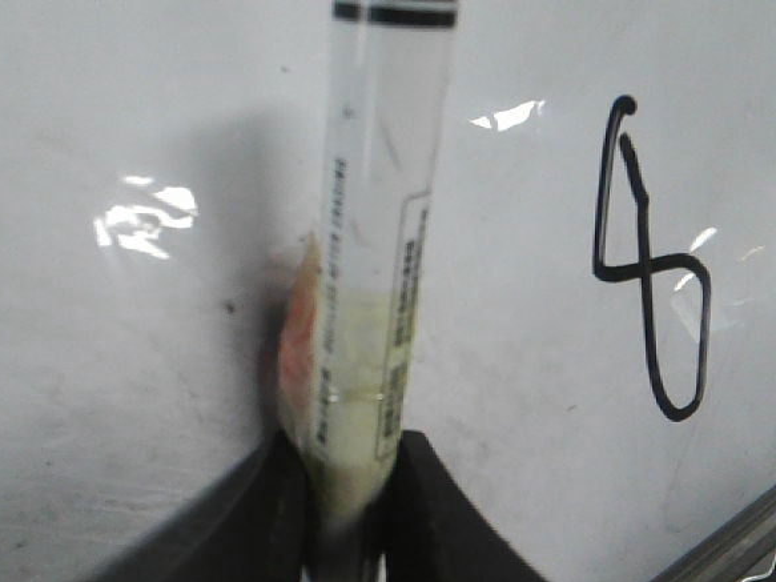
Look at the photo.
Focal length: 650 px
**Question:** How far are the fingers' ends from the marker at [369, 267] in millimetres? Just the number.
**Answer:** 46

